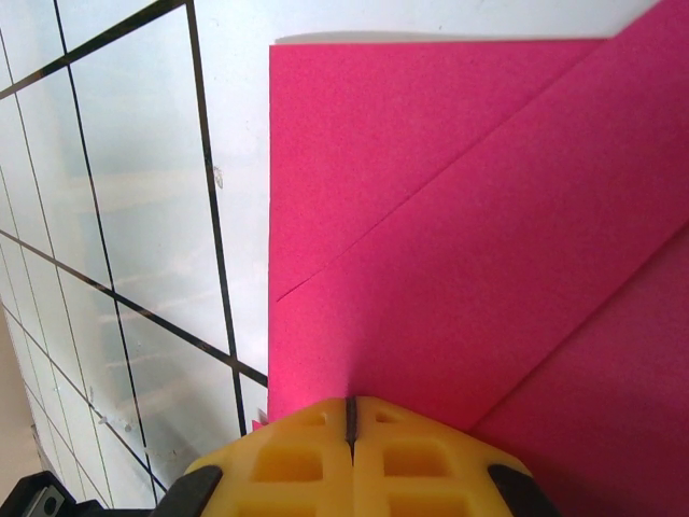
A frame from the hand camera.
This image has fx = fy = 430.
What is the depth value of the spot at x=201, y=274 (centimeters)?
13.0 cm
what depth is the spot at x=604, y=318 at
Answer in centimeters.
5.6 cm
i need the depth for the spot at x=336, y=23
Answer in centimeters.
7.4 cm
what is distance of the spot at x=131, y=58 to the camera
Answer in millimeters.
130 mm
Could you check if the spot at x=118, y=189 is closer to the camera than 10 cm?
No
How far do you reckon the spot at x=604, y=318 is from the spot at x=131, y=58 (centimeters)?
14.3 cm
